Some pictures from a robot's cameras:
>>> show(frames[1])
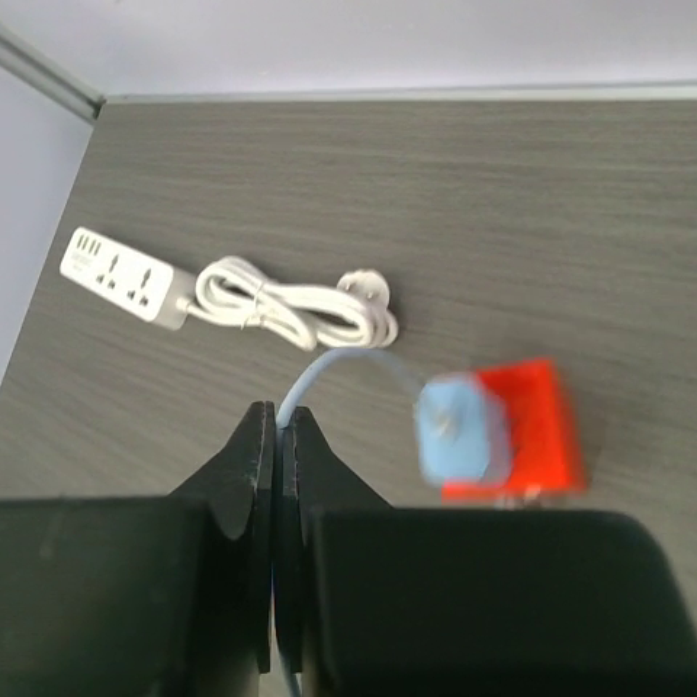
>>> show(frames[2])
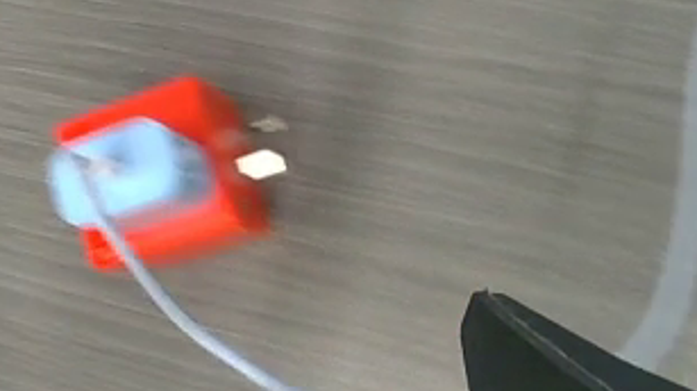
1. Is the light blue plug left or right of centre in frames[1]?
right
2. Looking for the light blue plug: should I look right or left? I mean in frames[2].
left
